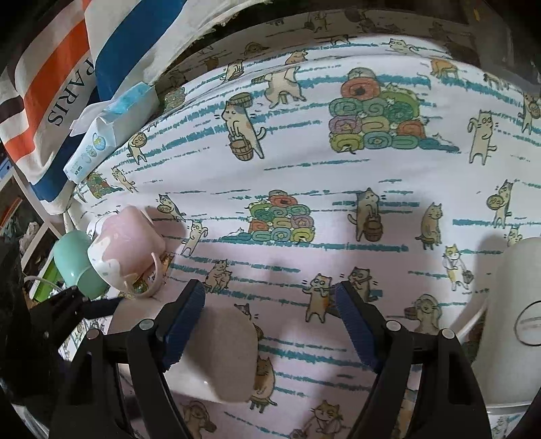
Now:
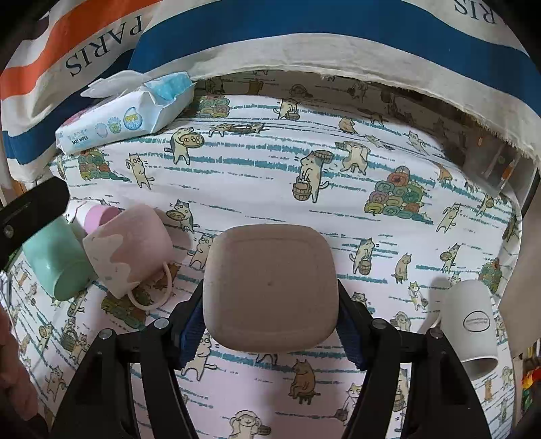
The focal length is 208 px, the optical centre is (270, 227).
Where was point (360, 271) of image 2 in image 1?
[368, 237]
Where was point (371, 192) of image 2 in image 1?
[329, 121]
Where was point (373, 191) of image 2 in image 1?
[331, 119]
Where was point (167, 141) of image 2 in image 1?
[126, 148]
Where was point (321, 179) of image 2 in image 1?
[254, 128]
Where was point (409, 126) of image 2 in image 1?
[392, 35]
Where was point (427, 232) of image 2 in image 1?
[457, 166]
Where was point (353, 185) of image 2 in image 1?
[297, 120]
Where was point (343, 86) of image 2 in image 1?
[297, 24]
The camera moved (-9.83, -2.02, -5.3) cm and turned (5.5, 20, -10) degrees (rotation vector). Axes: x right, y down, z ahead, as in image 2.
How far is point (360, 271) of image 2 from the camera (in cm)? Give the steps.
Match in image 1: (368, 237)
Lens distortion: too large to triangulate
Estimated depth ≈ 25.0 cm
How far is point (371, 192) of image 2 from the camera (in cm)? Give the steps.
Match in image 1: (329, 121)
Lens distortion: too large to triangulate
Estimated depth ≈ 19.3 cm
